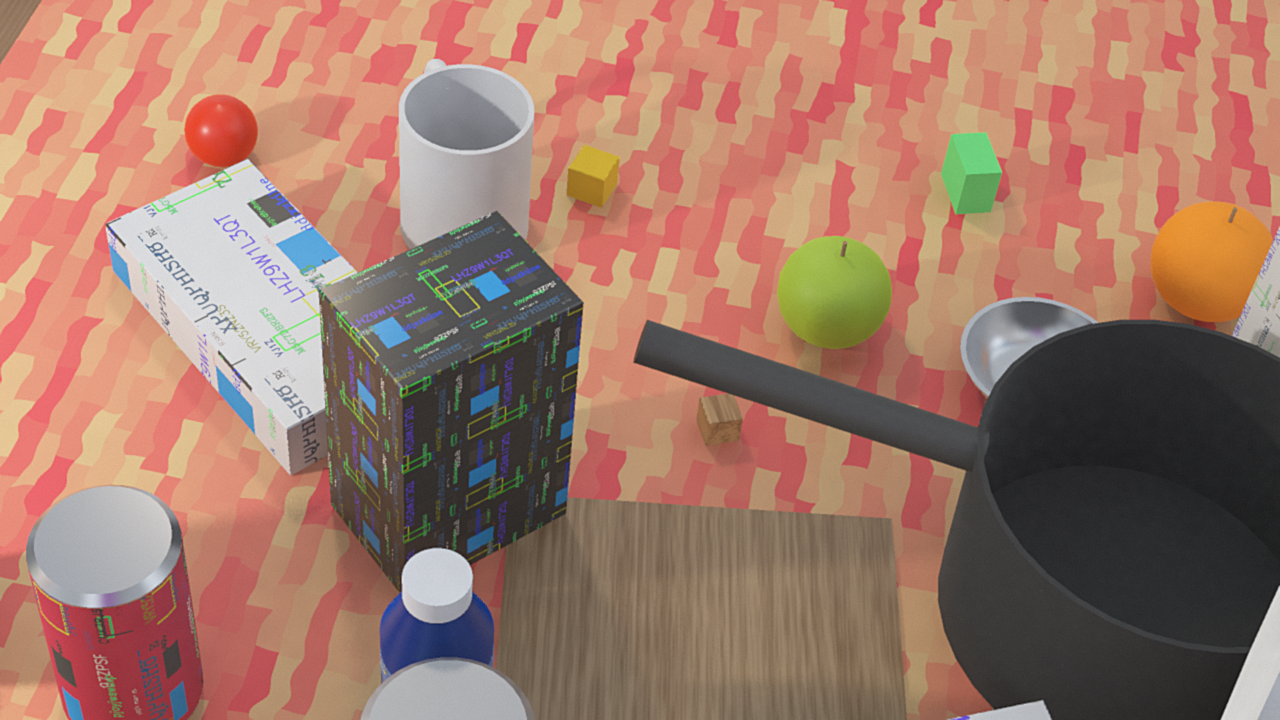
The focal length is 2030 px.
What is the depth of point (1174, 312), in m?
1.193
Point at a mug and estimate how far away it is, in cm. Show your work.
Position in the image: (463, 124)
Edge pixels: (400, 154), (531, 154)
Size in pixels = 531 - 400 = 131 px
Physical size: about 7.2 cm
Distance from the camera = focal length * physical size / size in pixels = 2030 * 7.2 / 131 = 111.6 cm
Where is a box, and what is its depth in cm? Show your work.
Position in the image: (239, 299)
Edge pixels: (192, 360), (328, 242)
Size in pixels = sqrt((328 - 192)^2 + (360 - 242)^2) = 180 px
Physical size: about 9.8 cm
Distance from the camera = focal length * physical size / size in pixels = 2030 * 9.8 / 180 = 110.5 cm
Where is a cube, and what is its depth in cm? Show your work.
Position in the image: (592, 176)
Edge pixels: (584, 201), (601, 150)
Size in pixels = sqrt((601 - 584)^2 + (201 - 150)^2) = 54 px
Physical size: about 3.2 cm
Distance from the camera = focal length * physical size / size in pixels = 2030 * 3.2 / 54 = 120.3 cm
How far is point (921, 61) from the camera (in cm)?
132.8
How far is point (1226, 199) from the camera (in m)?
1.262
